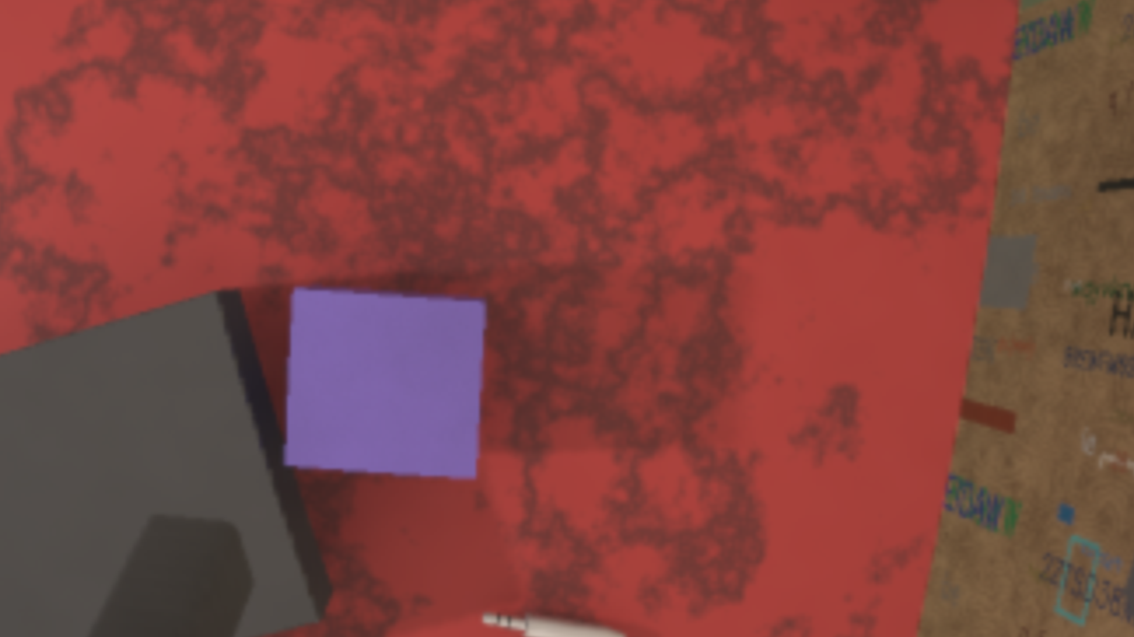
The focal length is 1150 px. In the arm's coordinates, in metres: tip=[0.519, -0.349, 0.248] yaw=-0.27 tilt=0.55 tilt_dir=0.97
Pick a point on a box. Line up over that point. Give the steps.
Box: at (110, 460)
Spot straight below the gripper: (536, 360)
Error right in the image ≈ -0.127 m
Error up in the image ≈ -0.028 m
Image right, in the arm's axes = (cos(yaw), sin(yaw)) = (cos(-0.27), sin(-0.27)) = (0.964, -0.267)
Image up, in the arm's axes = (-sin(yaw), cos(yaw)) = (0.267, 0.964)
Move = error right × image right + error up × image up = -0.127 × (0.964, -0.267) + (-0.028) × (0.267, 0.964) = (-0.130, 0.007) m
New position = tip + move = (0.519, -0.349) + (-0.130, 0.007) = (0.389, -0.342) m
Distance to move = √((-0.130)² + 0.007²) = 0.130 m
Lined up already (within 0.02 m)? 0.130 ≥ 0.02, so no
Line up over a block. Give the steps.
Block: at (383, 383)
Spot straight below the gripper: (536, 360)
Error right in the image ≈ -0.045 m
Error up in the image ≈ -0.003 m
Image right, in the arm's axes = (cos(yaw), sin(yaw)) = (cos(-0.27), sin(-0.27)) = (0.964, -0.267)
Image up, in the arm's axes = (-sin(yaw), cos(yaw)) = (0.267, 0.964)
Move = error right × image right + error up × image up = -0.045 × (0.964, -0.267) + (-0.003) × (0.267, 0.964) = (-0.044, 0.009) m
New position = tip + move = (0.519, -0.349) + (-0.044, 0.009) = (0.475, -0.340) m
Distance to move = √((-0.044)² + 0.009²) = 0.045 m
Lined up already (within 0.02 m)? 0.045 ≥ 0.02, so no
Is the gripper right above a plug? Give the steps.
Plug: at (561, 631)
Spot straight below the gripper: (536, 360)
Error right in the image ≈ 0.006 m
Error up in the image ≈ -0.085 m
Image right, in the arm's axes = (cos(yaw), sin(yaw)) = (cos(-0.27), sin(-0.27)) = (0.964, -0.267)
Image up, in the arm's axes = (-sin(yaw), cos(yaw)) = (0.267, 0.964)
Move = error right × image right + error up × image up = 0.006 × (0.964, -0.267) + (-0.085) × (0.267, 0.964) = (-0.017, -0.084) m
New position = tip + move = (0.519, -0.349) + (-0.017, -0.084) = (0.502, -0.433) m
Distance to move = √((-0.017)² + (-0.084)²) = 0.086 m
Lined up (within 0.02 m)? 0.086 ≥ 0.02, so no
